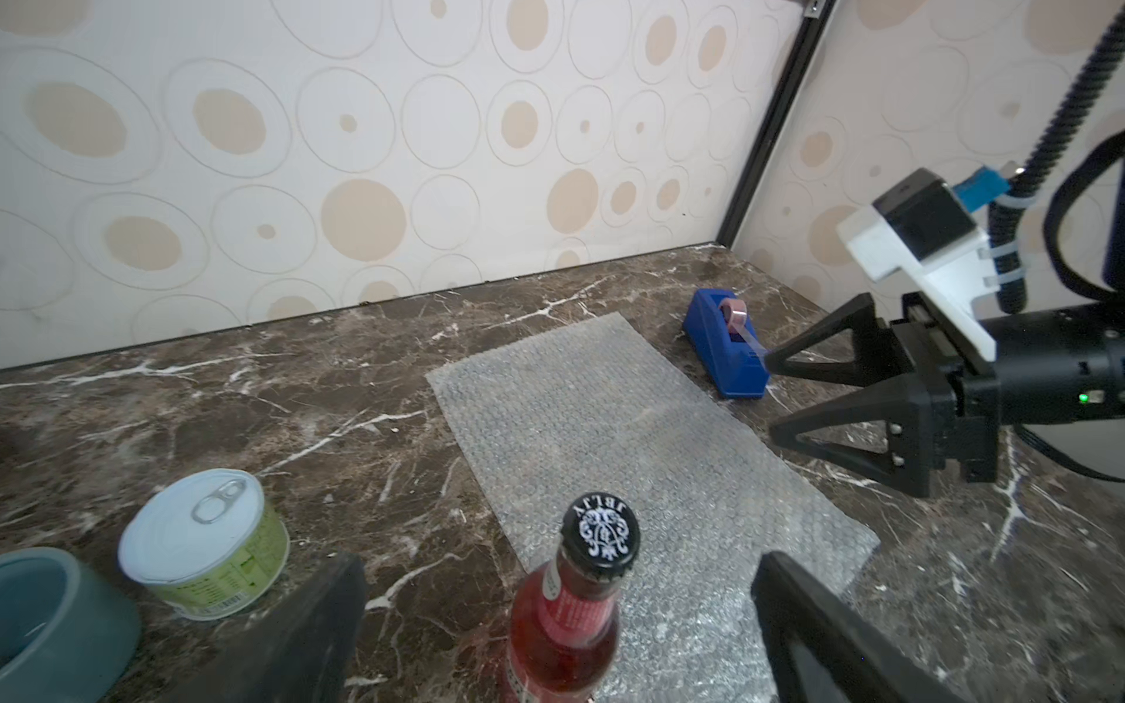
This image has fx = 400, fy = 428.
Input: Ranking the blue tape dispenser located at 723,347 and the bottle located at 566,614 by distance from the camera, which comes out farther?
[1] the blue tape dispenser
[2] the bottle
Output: [1]
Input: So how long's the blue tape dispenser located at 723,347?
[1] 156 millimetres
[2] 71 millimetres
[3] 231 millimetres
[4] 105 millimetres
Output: [1]
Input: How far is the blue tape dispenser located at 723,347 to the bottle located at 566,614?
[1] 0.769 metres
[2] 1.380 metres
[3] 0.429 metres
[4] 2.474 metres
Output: [3]
